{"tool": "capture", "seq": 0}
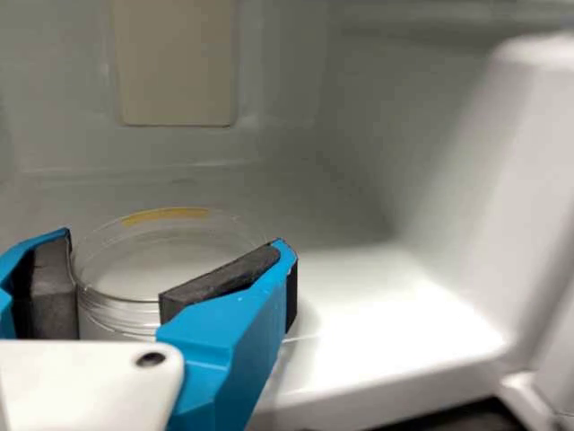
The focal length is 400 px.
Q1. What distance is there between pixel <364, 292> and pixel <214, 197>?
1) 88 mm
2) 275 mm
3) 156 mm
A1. 3) 156 mm

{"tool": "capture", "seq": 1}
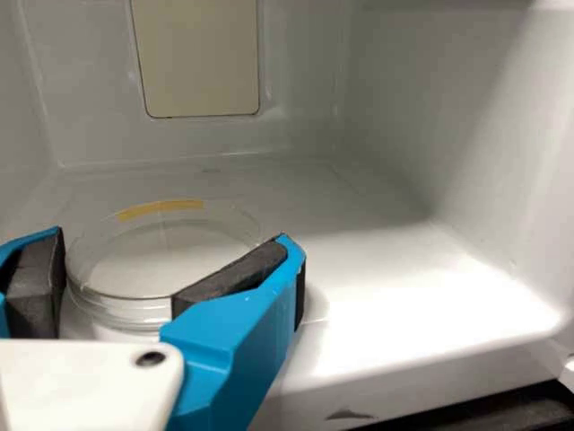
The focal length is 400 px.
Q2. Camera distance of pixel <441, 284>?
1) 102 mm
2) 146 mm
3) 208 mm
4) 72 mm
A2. 3) 208 mm

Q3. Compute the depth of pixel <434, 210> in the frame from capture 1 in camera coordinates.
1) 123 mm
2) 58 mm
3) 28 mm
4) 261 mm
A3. 4) 261 mm

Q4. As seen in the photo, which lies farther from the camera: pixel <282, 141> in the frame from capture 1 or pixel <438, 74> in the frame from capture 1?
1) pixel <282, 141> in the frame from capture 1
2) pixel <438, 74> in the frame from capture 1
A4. 1) pixel <282, 141> in the frame from capture 1

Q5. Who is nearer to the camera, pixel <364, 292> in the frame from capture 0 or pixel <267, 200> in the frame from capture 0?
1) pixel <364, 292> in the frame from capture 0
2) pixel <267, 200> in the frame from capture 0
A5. 1) pixel <364, 292> in the frame from capture 0

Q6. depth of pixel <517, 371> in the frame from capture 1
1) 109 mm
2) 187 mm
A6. 2) 187 mm

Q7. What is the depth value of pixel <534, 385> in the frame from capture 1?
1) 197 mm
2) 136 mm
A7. 1) 197 mm

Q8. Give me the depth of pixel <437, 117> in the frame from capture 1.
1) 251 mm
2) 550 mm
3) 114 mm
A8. 1) 251 mm

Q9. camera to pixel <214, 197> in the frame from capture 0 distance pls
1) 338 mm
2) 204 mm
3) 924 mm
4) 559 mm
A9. 1) 338 mm

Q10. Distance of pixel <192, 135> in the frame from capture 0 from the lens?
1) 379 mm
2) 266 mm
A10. 1) 379 mm

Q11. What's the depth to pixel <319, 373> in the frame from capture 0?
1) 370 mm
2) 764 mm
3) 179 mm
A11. 3) 179 mm

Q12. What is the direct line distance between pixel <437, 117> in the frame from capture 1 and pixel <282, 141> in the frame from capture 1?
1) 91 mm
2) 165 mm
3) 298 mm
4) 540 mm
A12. 2) 165 mm

